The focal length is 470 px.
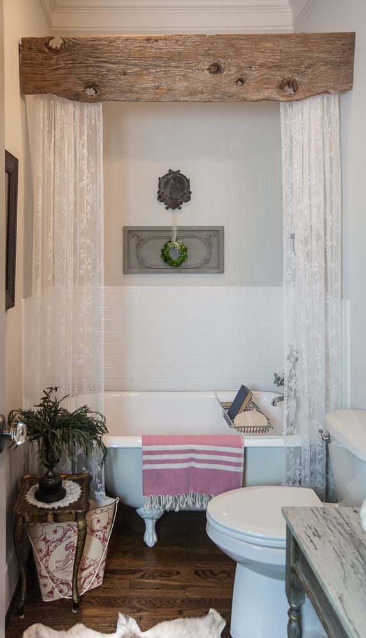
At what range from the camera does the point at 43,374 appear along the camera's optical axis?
2.28 meters

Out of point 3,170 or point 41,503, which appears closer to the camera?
point 3,170

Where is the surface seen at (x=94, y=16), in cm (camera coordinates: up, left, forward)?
(201, 59, 315)

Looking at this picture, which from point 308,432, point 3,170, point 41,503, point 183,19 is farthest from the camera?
point 183,19

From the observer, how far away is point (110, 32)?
3.17m

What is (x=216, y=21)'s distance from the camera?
317cm

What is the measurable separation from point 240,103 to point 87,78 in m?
1.39

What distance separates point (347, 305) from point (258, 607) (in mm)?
1391

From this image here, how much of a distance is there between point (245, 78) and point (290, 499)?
1.91 metres

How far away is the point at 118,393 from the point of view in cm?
318

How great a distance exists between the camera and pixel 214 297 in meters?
3.33

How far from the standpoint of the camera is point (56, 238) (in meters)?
2.26

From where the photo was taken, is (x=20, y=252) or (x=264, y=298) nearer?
(x=20, y=252)

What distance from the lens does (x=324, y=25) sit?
2.60m

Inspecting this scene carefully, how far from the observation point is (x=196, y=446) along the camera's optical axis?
2.30 m

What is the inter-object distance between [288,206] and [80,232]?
1.02m

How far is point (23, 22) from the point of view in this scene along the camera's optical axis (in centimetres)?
233

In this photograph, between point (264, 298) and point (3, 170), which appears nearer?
point (3, 170)

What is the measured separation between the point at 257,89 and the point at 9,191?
125 centimetres

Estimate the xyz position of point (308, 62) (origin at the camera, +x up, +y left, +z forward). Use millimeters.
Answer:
(1217, -596, 2252)

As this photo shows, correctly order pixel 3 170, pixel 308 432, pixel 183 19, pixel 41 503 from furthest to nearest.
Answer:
1. pixel 183 19
2. pixel 308 432
3. pixel 41 503
4. pixel 3 170

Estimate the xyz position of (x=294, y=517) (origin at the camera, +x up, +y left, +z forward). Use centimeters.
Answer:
(-53, -30, 127)

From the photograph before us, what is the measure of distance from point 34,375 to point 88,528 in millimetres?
737
